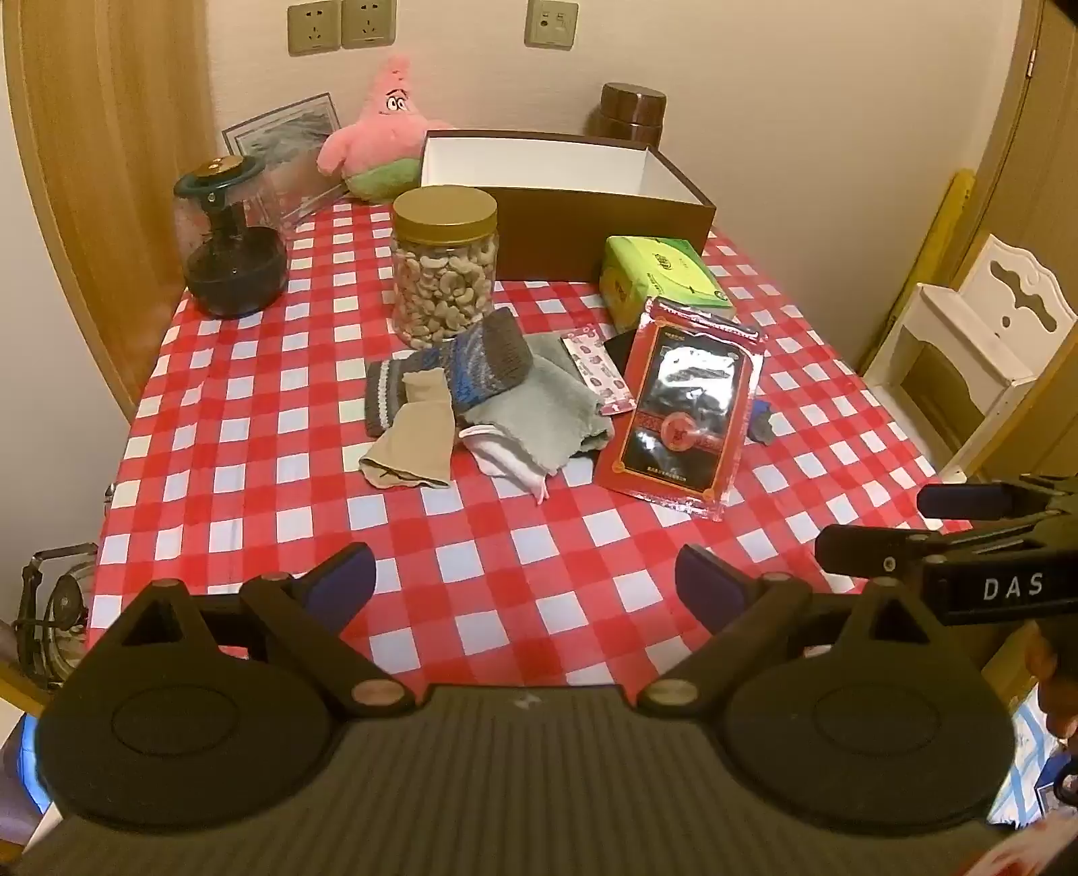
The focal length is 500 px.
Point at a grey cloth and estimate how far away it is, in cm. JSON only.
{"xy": [546, 411], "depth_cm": 38.3}
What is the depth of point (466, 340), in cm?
41.6
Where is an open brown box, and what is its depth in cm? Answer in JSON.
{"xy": [606, 215], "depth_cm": 51.9}
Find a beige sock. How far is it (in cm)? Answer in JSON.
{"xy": [411, 438], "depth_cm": 36.6}
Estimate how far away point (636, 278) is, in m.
0.462
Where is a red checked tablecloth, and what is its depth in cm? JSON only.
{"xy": [269, 418], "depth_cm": 40.2}
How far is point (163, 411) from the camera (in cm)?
39.0
